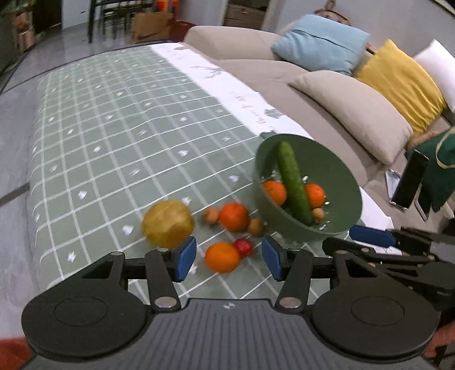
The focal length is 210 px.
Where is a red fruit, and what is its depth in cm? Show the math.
Pixel: (242, 244)
Opposite edges: (238, 239), (249, 255)
Apparent size = sqrt((249 - 238)**2 + (255 - 239)**2) = 19 px
Real size ~ 2.7 cm
Depth = focal length * real size / apparent size = 210 * 2.7 / 19 = 29.8 cm
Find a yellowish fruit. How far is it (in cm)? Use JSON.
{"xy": [168, 222], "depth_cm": 23.7}
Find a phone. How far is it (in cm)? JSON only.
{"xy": [401, 190], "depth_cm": 42.1}
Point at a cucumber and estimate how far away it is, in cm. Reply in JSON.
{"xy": [297, 201], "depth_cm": 32.6}
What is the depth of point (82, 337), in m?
0.04
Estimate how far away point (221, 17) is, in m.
1.88
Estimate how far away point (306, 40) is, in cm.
84.0
